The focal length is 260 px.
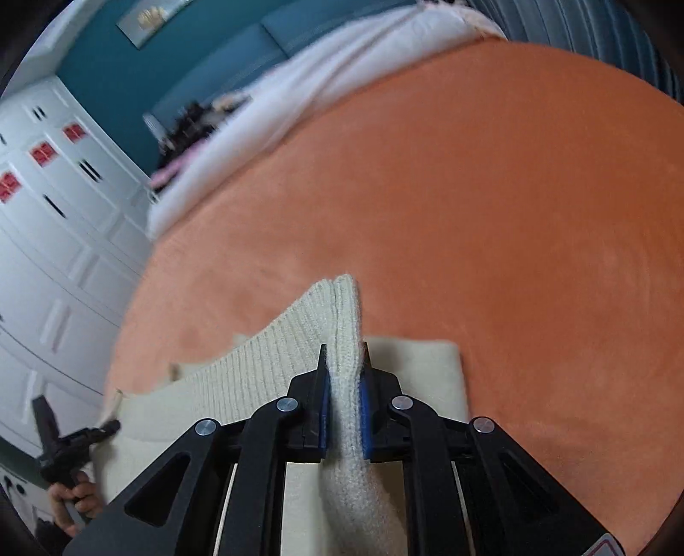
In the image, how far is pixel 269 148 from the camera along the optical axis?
0.746 m

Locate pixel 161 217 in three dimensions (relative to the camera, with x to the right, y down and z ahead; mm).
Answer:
(-713, -278, 820)

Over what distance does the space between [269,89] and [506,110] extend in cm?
77.1

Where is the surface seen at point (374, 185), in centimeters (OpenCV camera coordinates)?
(4.0, -14.0, 33.8)

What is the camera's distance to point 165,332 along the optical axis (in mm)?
436

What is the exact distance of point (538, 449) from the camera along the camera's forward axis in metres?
0.110

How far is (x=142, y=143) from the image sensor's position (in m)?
1.326

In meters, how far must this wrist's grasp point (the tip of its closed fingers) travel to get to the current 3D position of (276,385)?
0.078

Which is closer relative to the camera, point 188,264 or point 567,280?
point 567,280

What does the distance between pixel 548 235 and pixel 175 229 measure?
1063mm

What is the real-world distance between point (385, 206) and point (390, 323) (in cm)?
15.3

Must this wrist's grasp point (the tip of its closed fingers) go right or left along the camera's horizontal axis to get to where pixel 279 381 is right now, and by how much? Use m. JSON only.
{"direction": "left", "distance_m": 0.048}

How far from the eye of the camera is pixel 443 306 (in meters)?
0.200

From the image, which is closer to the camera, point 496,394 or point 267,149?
point 496,394

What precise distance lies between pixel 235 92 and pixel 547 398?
1860 millimetres

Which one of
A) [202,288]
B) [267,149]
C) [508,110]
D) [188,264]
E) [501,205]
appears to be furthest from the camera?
[267,149]

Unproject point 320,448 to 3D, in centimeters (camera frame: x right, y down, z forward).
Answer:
(-0.7, 4.5, 6.6)

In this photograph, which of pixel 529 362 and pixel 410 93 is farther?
pixel 410 93

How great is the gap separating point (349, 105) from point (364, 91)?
5.06 inches

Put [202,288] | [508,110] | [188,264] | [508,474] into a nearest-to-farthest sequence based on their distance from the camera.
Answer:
[508,474] < [508,110] < [202,288] < [188,264]

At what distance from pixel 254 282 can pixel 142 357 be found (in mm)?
371

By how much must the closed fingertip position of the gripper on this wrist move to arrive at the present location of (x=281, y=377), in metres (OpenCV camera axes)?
(-0.047, 0.026, 0.049)

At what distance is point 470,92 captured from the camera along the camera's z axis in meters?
0.390

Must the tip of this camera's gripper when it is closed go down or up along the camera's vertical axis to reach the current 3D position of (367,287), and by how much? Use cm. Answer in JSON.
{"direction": "up", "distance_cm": 3.7}

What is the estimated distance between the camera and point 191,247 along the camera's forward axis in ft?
1.964

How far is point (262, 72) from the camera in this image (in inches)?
44.81

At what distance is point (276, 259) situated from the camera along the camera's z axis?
13.94 inches
